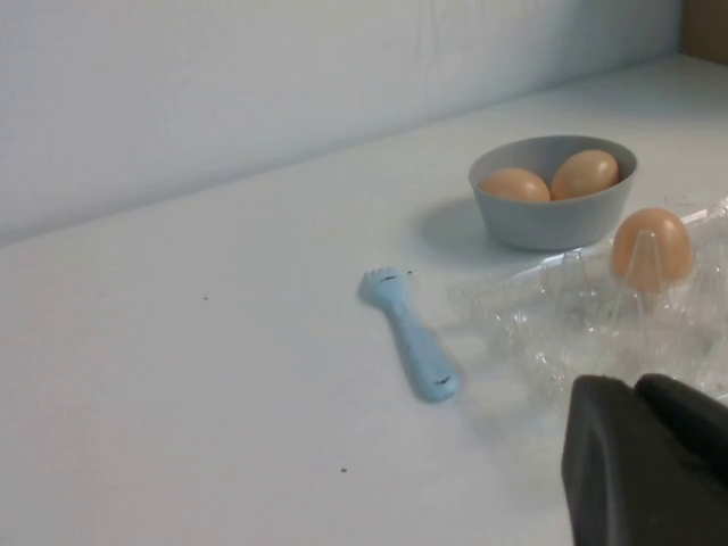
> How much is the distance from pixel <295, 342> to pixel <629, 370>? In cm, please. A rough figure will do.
22 centimetres
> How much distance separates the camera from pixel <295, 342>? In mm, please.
484 millimetres
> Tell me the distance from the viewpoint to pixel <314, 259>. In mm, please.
586 millimetres
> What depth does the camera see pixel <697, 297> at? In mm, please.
425 millimetres
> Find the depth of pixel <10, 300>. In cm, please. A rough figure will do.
62 centimetres
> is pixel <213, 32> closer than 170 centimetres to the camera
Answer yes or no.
Yes
